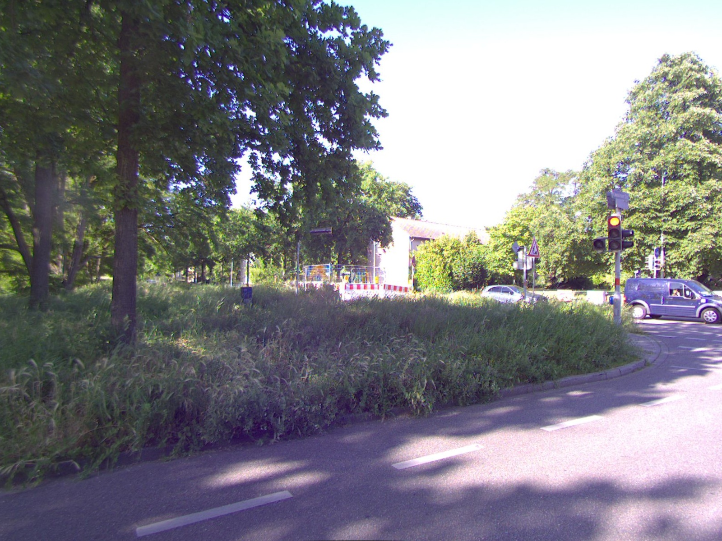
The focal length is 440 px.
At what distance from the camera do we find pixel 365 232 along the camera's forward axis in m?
31.3

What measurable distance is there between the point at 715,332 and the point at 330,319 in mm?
12291

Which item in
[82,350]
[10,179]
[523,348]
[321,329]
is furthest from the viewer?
[10,179]

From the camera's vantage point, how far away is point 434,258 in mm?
47167

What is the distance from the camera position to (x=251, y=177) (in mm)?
7763

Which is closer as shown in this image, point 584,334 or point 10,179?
point 584,334

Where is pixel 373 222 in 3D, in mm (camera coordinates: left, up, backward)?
(-921, 3275, -31996)

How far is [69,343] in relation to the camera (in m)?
5.67

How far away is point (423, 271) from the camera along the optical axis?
48155mm

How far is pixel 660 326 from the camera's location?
15.0 m

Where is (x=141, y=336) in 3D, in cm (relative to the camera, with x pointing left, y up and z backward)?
(312, -91, -630)

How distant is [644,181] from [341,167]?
101ft

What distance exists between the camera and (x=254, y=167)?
25.3ft

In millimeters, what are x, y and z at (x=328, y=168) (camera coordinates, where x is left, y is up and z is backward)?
(438, 1328, -6041)

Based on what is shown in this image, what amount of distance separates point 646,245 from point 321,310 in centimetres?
2879

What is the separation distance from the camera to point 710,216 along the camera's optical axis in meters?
27.1

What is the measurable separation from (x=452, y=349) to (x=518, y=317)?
2342 millimetres

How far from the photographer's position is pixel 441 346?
6.17 meters

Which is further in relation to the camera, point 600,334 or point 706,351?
point 706,351

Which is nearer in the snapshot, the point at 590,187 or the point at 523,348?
the point at 523,348

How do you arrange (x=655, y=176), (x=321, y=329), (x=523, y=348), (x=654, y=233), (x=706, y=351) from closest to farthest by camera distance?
1. (x=523, y=348)
2. (x=321, y=329)
3. (x=706, y=351)
4. (x=654, y=233)
5. (x=655, y=176)

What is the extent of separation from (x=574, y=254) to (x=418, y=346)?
29239 mm

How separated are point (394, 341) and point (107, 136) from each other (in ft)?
15.4
